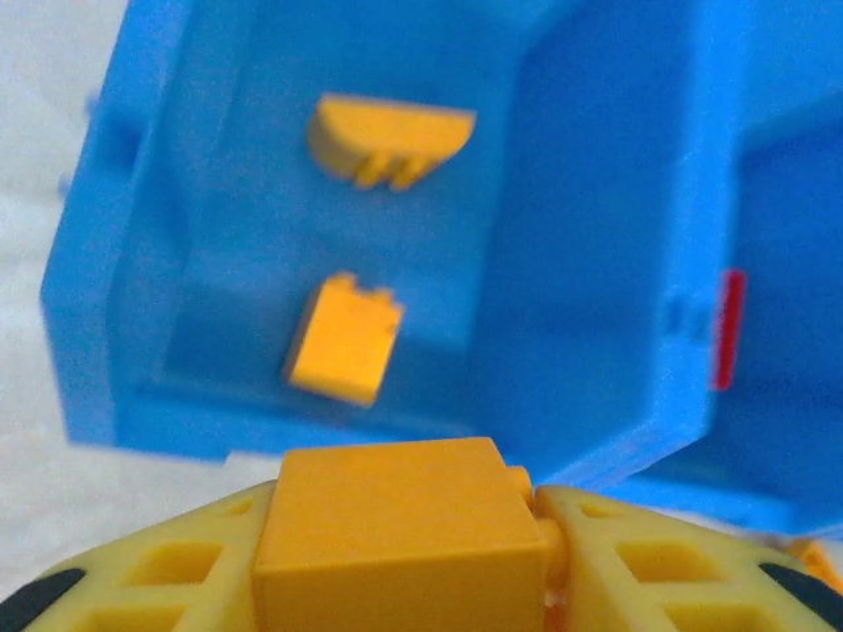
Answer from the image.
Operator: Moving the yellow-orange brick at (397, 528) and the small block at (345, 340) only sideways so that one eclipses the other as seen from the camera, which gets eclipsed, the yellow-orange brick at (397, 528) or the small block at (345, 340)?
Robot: the small block
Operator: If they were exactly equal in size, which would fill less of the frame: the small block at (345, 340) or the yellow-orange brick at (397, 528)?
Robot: the small block
